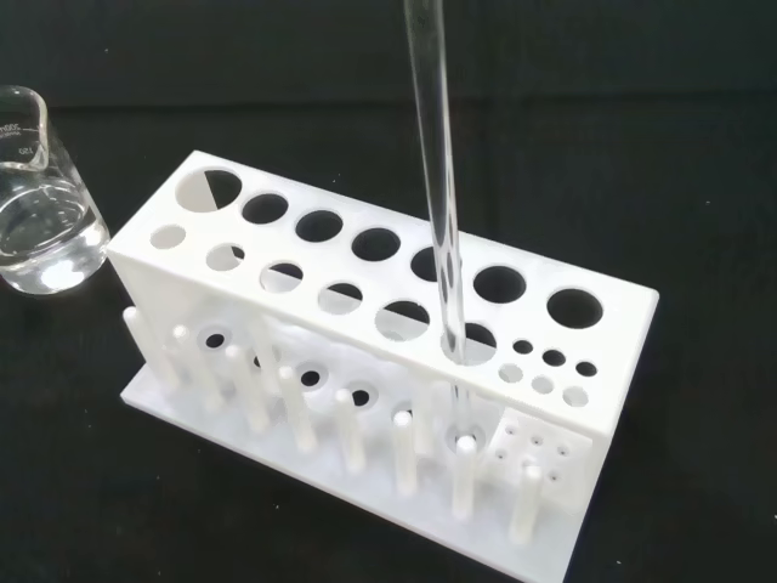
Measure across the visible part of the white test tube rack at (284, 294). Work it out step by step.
Physical span ≈ 13.1 cm
Edges: (313, 484), (402, 215)
Span in the image = √((402 - 313)² + (484 - 215)²) = 283 px
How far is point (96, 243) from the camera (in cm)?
43.1
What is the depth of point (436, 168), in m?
0.195
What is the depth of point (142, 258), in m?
0.325
